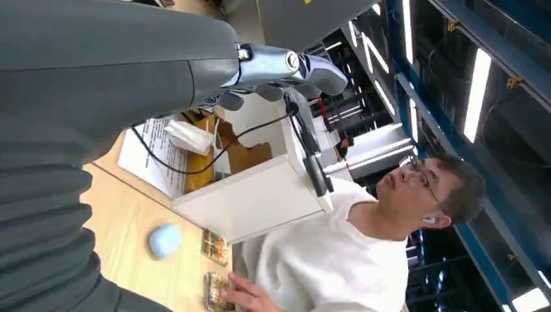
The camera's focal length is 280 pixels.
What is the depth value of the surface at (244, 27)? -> The depth is 1187 mm.
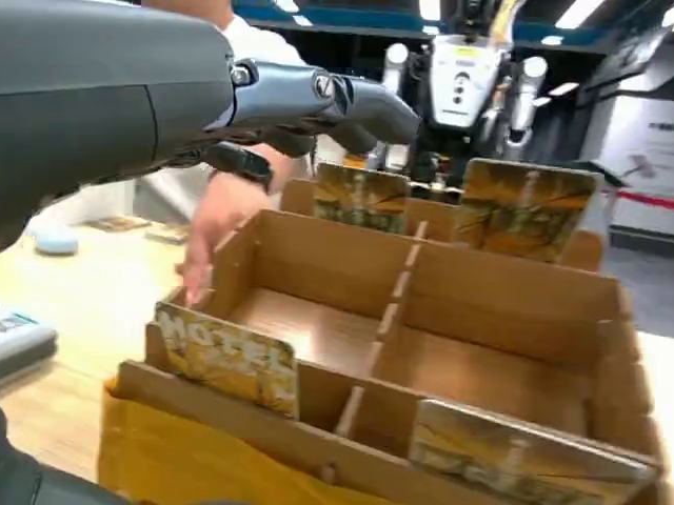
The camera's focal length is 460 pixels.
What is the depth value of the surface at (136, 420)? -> The depth is 173 mm.
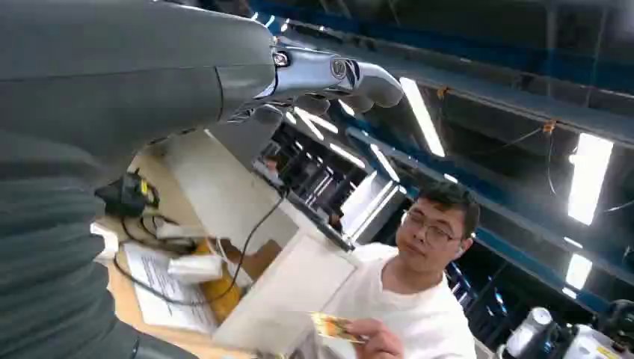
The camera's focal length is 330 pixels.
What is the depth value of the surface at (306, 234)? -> The depth is 529 mm.
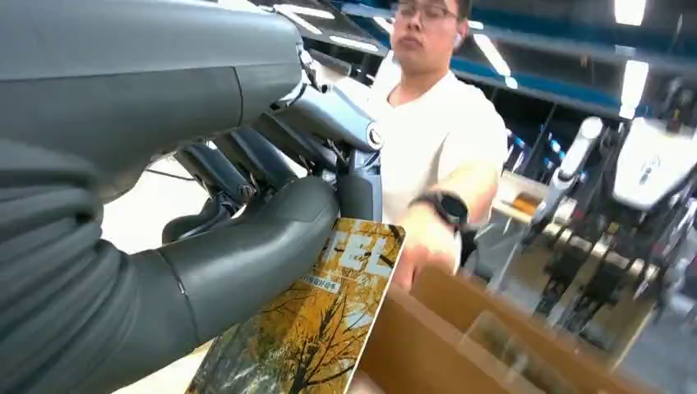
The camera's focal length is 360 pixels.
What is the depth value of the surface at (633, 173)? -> The depth is 1635 mm.
